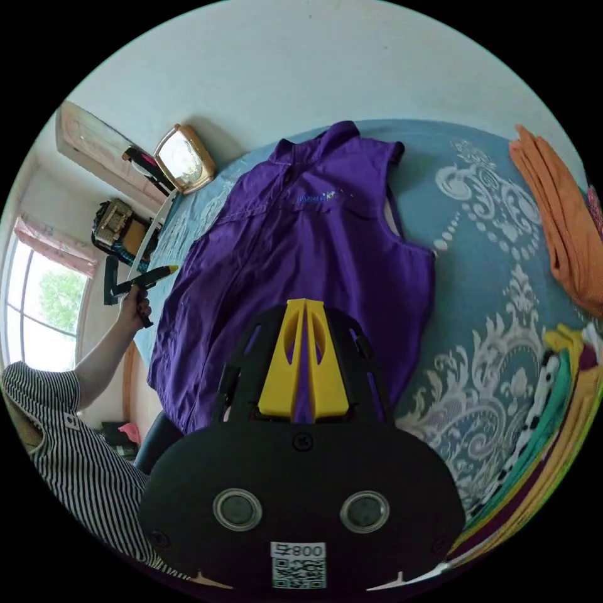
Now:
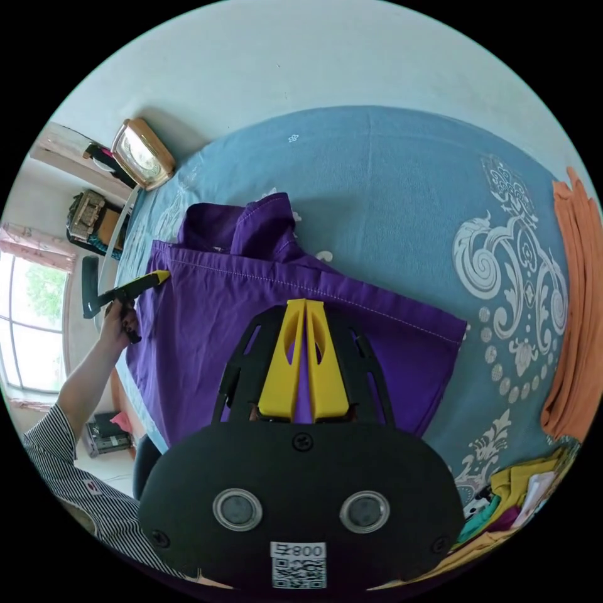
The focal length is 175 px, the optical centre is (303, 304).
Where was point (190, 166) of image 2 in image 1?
[232, 169]
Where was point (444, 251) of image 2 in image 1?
[429, 180]
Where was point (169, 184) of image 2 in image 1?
[211, 184]
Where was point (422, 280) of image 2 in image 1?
[419, 193]
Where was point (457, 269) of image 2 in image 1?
[439, 187]
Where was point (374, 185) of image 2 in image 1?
hidden
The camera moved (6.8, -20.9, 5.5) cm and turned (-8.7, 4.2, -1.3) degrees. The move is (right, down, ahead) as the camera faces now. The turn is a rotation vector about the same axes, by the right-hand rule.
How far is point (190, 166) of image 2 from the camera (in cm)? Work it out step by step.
Same point in image 1: (232, 169)
Lens distortion: too large to triangulate
Estimated depth ≈ 45.3 cm
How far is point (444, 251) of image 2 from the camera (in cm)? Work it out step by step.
Same point in image 1: (429, 180)
Lens distortion: too large to triangulate
Estimated depth ≈ 16.3 cm
